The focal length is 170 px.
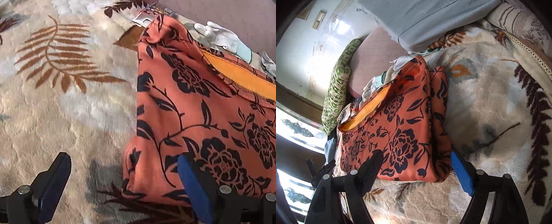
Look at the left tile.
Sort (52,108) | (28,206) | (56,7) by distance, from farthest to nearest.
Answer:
(56,7)
(52,108)
(28,206)

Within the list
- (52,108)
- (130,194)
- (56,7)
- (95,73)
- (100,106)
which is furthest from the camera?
(56,7)

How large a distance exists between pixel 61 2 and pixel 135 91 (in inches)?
10.15

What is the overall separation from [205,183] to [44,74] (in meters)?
0.202

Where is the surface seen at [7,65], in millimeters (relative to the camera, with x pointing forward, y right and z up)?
(177, -172, 63)

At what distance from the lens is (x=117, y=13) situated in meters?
0.301

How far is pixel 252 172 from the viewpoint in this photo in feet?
0.549

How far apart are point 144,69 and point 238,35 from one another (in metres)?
0.380

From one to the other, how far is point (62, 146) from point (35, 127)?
0.034m

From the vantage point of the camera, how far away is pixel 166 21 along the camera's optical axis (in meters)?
0.220

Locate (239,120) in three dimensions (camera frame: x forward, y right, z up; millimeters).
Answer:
(212, 142, -12)

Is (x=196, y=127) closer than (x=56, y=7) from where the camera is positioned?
Yes

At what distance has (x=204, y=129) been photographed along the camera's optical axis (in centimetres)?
18.0

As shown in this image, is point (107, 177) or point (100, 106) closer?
point (107, 177)

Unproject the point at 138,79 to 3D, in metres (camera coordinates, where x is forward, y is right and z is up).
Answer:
(0.195, 0.001, 0.037)

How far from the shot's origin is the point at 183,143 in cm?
16.3

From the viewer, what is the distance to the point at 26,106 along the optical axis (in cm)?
15.9

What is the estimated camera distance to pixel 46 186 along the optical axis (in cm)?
7.0

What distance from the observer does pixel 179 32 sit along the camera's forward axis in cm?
22.4

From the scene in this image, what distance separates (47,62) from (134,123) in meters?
0.139

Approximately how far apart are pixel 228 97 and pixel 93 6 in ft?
1.003

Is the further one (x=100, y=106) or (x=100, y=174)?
(x=100, y=106)

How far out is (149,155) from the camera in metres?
0.145
